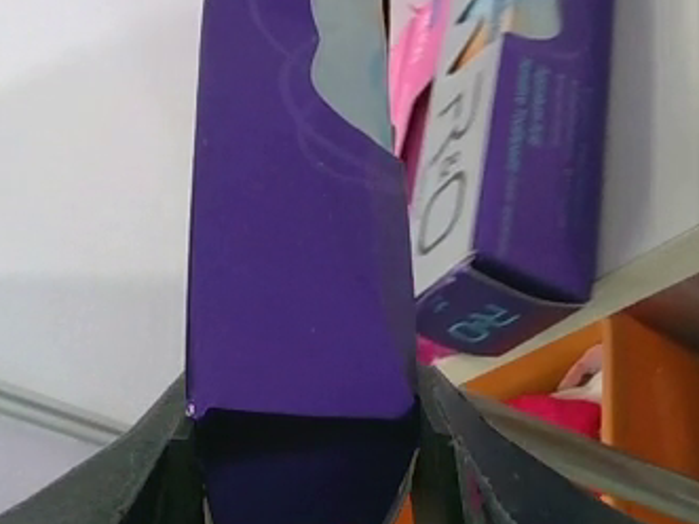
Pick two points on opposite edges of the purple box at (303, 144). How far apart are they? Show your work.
Physical size ≈ 3.3 cm
Opposite edges: (196, 147), (390, 142)
Size in the image = √((390 − 196)² + (147 − 142)²) = 194 px
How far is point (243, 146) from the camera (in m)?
0.14
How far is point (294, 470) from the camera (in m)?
0.12
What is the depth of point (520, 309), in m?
0.23
